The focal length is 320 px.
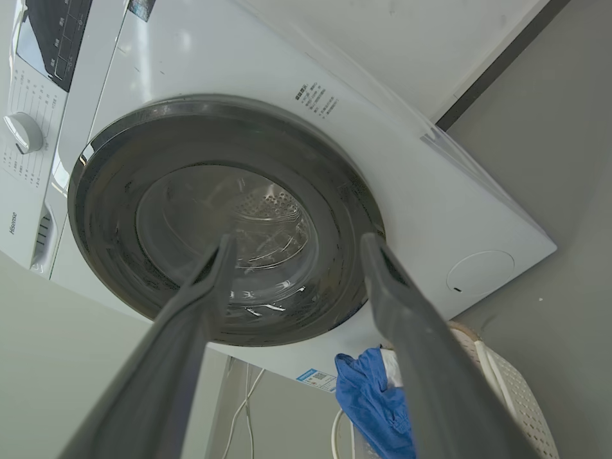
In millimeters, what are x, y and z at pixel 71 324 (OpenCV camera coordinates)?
(-854, 345, 1111)

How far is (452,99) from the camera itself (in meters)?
0.944

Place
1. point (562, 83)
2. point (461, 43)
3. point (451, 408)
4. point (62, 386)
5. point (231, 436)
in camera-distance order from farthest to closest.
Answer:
point (231, 436) → point (62, 386) → point (461, 43) → point (562, 83) → point (451, 408)

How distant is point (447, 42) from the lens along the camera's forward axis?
0.859m

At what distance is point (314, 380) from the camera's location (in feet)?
2.589

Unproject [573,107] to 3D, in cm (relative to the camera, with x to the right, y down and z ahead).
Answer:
(55.3, -25.2, 65.8)

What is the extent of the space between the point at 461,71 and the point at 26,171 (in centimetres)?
103.4

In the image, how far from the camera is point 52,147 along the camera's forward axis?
429 mm

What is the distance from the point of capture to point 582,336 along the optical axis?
1.548 ft

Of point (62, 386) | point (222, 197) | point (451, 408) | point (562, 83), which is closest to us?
point (451, 408)

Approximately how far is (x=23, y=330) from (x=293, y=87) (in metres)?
1.273

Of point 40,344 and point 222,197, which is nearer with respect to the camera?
point 222,197

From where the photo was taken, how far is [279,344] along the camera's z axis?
64.0 cm

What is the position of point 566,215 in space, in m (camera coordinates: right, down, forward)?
(0.463, -0.025, 0.575)

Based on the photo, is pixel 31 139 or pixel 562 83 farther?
pixel 562 83

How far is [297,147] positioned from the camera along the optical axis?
0.378 metres

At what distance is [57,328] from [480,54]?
5.295 feet

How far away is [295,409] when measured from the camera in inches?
38.98

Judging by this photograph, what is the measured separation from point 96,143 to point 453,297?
621 millimetres

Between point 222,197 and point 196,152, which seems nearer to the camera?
point 196,152

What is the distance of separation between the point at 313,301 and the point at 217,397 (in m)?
1.105

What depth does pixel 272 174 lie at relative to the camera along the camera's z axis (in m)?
0.423
